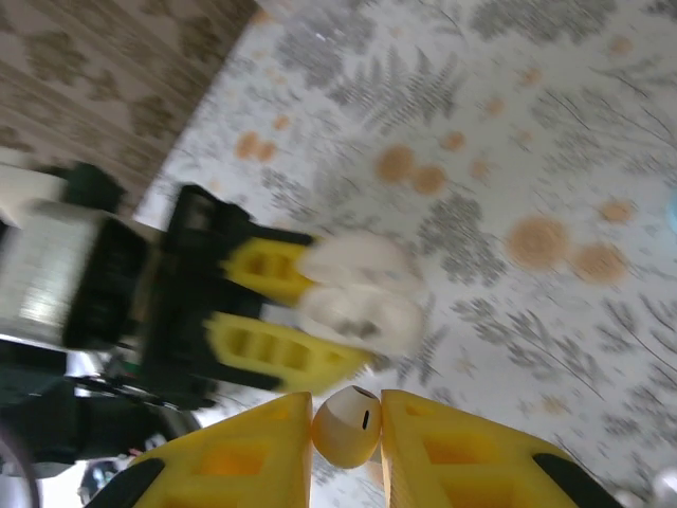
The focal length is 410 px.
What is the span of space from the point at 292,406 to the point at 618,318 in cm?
25.6

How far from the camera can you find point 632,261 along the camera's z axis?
26.3 cm

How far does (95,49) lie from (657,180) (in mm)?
652

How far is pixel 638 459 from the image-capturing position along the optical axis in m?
0.23

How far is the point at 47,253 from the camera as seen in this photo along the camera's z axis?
113 millimetres

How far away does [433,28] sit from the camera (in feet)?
1.34

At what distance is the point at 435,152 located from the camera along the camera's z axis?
1.199 ft

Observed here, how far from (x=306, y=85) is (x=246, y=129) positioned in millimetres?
96

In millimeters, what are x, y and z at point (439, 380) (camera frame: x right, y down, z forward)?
(73, 94, 306)

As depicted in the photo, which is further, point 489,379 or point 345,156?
point 345,156

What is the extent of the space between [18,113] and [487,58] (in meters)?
0.57

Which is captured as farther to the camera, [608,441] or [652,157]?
[652,157]

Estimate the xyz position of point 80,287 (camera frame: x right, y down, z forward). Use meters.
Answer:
(-0.073, 0.009, 0.115)

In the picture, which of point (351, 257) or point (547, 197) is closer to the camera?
point (351, 257)

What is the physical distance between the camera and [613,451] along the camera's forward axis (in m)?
0.24

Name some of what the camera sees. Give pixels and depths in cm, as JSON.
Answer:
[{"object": "white earbud", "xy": [348, 427], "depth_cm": 8.4}, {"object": "open charging case", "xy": [360, 302], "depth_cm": 15.1}]

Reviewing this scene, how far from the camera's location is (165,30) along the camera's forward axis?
0.60m

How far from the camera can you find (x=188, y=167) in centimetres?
56.9
